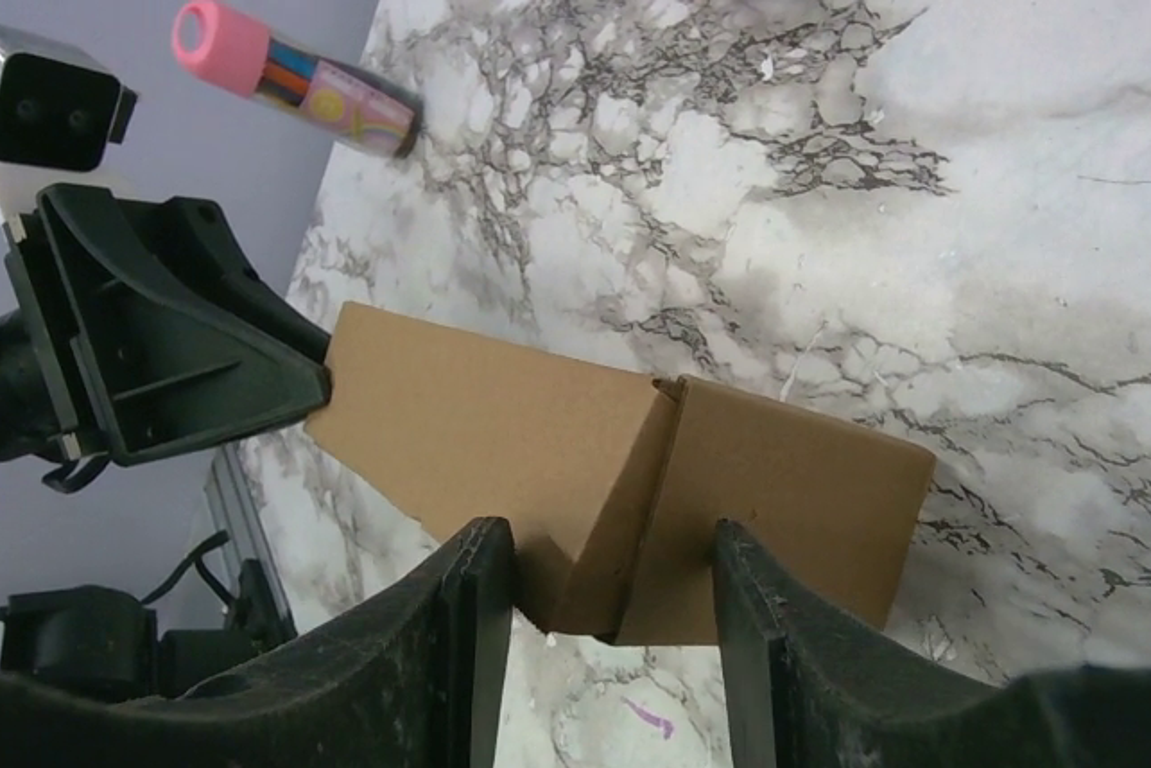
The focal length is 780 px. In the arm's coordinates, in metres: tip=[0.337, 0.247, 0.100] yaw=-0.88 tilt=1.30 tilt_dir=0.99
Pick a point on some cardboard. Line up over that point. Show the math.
Cardboard: at (481, 426)
Where the gripper would land: (614, 534)
Offset right in the picture ≈ -0.039 m
Offset up in the picture ≈ 0.030 m
Picture right, in the arm's axes = (cos(yaw), sin(yaw)) = (cos(-0.88), sin(-0.88)) = (0.637, -0.771)
Picture up, in the arm's axes = (-sin(yaw), cos(yaw)) = (0.771, 0.637)
Move = offset right × picture right + offset up × picture up = -0.039 × (0.637, -0.771) + 0.030 × (0.771, 0.637) = (-0.002, 0.049) m
Goal = tip + move = (0.337, 0.247) + (-0.002, 0.049) = (0.335, 0.296) m
Distance to move = √((-0.002)² + 0.049²) = 0.049 m
Lined up before moving (within 0.02 m)? 0.049 ≥ 0.02, so no
